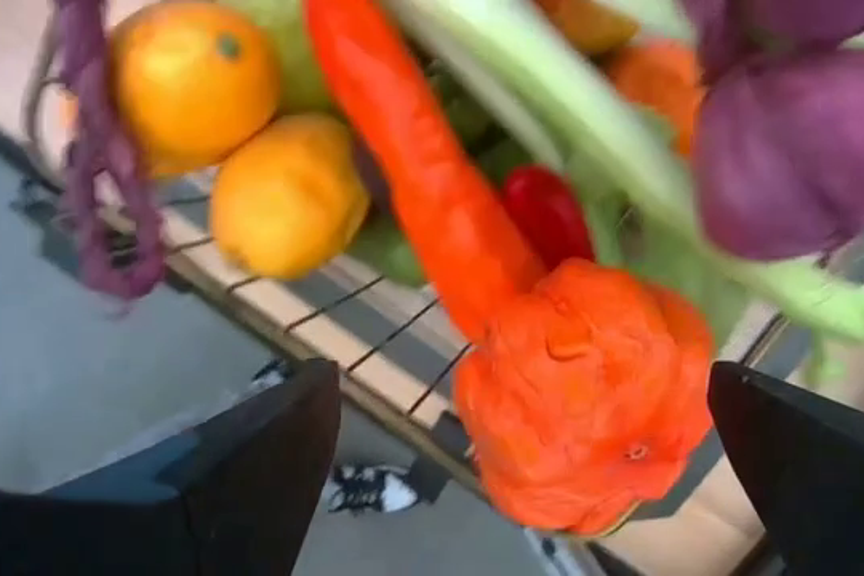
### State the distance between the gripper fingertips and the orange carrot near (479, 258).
6.2 centimetres

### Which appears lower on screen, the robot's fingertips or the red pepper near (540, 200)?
the robot's fingertips

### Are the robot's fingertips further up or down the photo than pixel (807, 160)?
down

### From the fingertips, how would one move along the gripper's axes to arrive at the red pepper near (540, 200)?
0.8 centimetres right, 2.3 centimetres up, 7.8 centimetres forward

